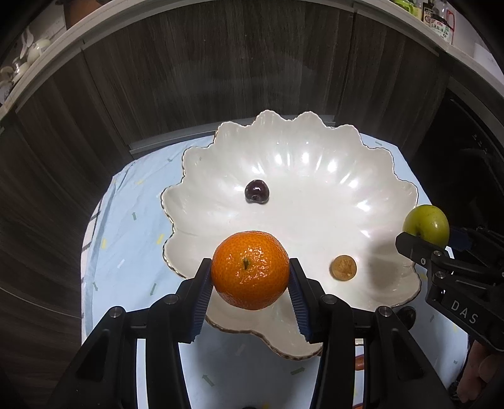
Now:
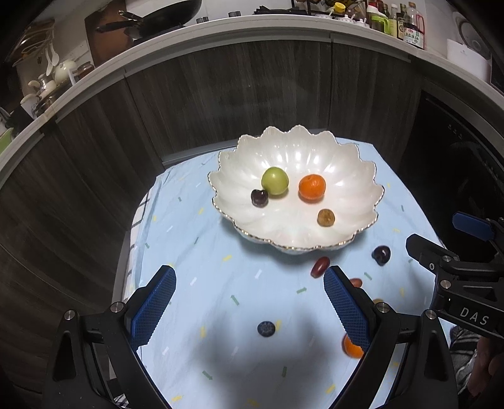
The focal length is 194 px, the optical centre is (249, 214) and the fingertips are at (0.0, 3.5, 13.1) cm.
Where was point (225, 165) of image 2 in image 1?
[193, 173]
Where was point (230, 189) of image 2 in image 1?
[200, 212]
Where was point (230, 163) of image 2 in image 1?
[201, 168]
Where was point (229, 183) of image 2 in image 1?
[199, 202]
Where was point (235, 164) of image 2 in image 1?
[210, 168]
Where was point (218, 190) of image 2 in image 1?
[177, 221]
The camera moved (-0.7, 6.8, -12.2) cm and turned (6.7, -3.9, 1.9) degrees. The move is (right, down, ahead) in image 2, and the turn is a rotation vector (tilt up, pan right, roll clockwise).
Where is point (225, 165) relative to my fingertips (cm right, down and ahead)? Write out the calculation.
In image 1: (193, 173)
Lens distortion: small
Corrected for the turn = (193, 173) rotated by (-6.7, 3.9, -1.9) degrees = (207, 198)
Shift in y = 198 − 165 = 33 px
Pixels from centre = 198 − 214 = -16 px
Depth = (focal length × move down − pixels from centre × move ahead) / shift = (194 × 6.8 − (-16) × (-12.2)) / 33 = (1319.2 − 195.2) / 33 = 1124 / 33 = 34.1 cm
Right of the camera = (x − centre x) × depth / focal length = (225 − 249) × 34.1 / 194 = -4.2 cm
Down from the camera = (y − centre y) × depth / focal length = (165 − 214) × 34.1 / 194 = -8.6 cm
From the fingertips = (right, down, depth) − fingertips = (-4.2, -8.6, 34.1) − (0.0, 3.5, 13.1) = (-4.2, -12.1, 21.0) cm
Is that point where the fingertips would close? no
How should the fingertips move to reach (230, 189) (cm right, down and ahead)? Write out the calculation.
In image 1: (200, 212)
Lens distortion: small
Corrected for the turn = (200, 212) rotated by (-6.7, 3.9, -1.9) degrees = (214, 236)
Shift in y = 236 − 189 = 47 px
Pixels from centre = 236 − 214 = 22 px
Depth = (focal length × move down − pixels from centre × move ahead) / shift = (194 × 6.8 − 22 × (-12.2)) / 47 = (1319.2 − (-268.4)) / 47 = 1587.6 / 47 = 33.8 cm
Right of the camera = (x − centre x) × depth / focal length = (230 − 249) × 33.8 / 194 = -3.3 cm
Down from the camera = (y − centre y) × depth / focal length = (189 − 214) × 33.8 / 194 = -4.4 cm
From the fingertips = (right, down, depth) − fingertips = (-3.3, -4.4, 33.8) − (0.0, 3.5, 13.1) = (-3.3, -7.9, 20.7) cm
Is that point where the fingertips would close? no
